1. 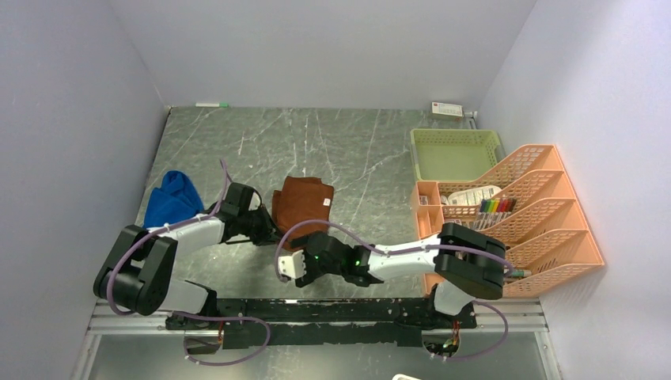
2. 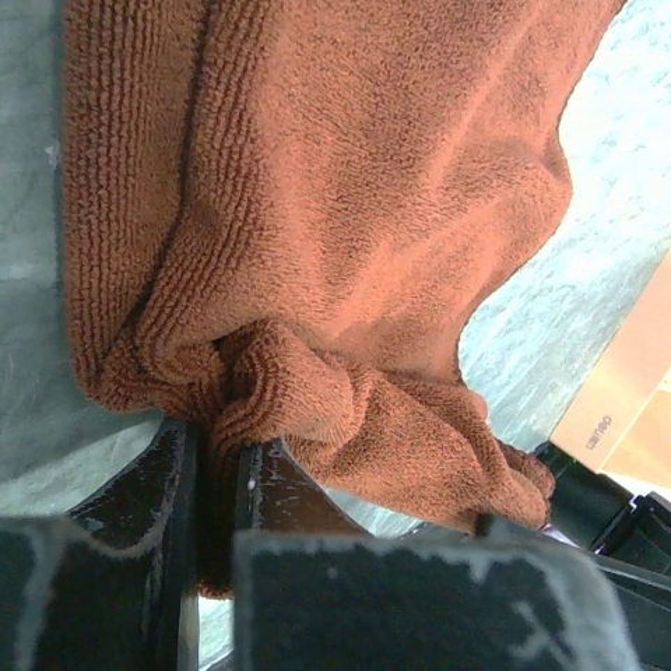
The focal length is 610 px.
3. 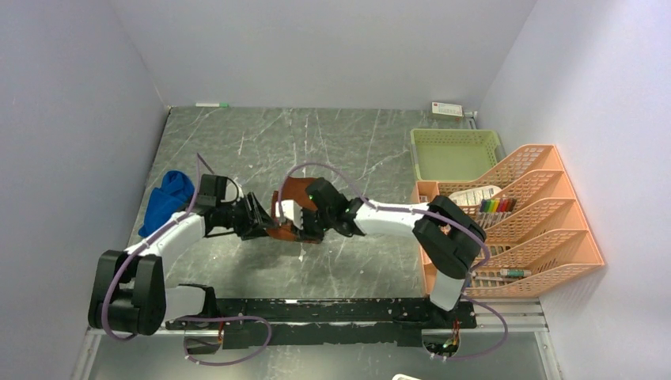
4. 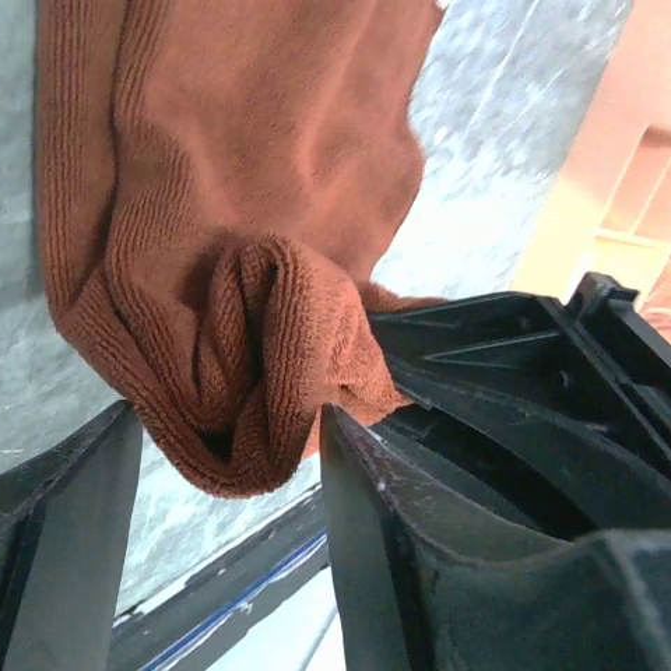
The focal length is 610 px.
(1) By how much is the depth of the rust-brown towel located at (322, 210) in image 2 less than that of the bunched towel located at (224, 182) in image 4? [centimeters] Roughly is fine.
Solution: 4 cm
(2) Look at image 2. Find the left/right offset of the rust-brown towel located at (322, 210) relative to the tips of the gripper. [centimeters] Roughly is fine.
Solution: Right 2 cm
